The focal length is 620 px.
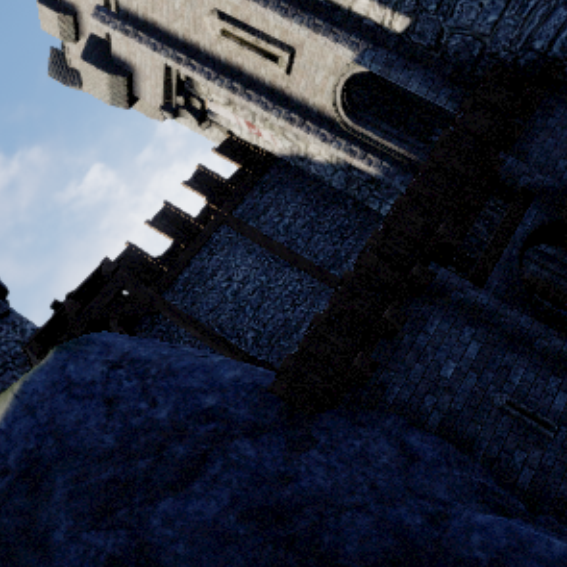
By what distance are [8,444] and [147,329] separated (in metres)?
8.08

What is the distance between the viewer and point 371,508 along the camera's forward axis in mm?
7924

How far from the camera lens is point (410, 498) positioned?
813 cm

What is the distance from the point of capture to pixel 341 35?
50.8 ft

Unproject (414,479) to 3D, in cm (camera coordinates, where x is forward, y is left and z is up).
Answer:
(844, -168, -265)

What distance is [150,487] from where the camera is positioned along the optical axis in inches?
328

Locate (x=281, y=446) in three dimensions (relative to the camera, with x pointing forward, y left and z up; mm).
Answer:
(8769, 73, -2366)

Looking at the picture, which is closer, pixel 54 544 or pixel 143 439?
pixel 54 544

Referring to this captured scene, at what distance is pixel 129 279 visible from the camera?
14.1m

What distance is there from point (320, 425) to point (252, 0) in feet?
36.8

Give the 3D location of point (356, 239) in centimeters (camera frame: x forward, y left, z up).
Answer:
(2030, -213, 131)

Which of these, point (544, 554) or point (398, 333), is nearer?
point (544, 554)

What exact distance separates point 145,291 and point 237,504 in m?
7.13

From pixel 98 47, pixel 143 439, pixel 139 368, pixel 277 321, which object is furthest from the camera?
pixel 98 47

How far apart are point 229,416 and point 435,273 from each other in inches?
163

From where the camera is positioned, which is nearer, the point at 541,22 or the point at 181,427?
the point at 181,427

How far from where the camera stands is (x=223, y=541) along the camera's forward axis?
764 centimetres

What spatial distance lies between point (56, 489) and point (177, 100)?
1453 centimetres

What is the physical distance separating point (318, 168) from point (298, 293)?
12.8ft

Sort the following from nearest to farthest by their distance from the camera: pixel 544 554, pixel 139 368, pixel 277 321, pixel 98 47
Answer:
pixel 544 554
pixel 139 368
pixel 277 321
pixel 98 47

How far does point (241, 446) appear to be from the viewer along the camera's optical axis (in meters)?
8.69

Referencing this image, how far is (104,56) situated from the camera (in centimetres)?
2015

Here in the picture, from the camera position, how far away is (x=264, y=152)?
896 inches
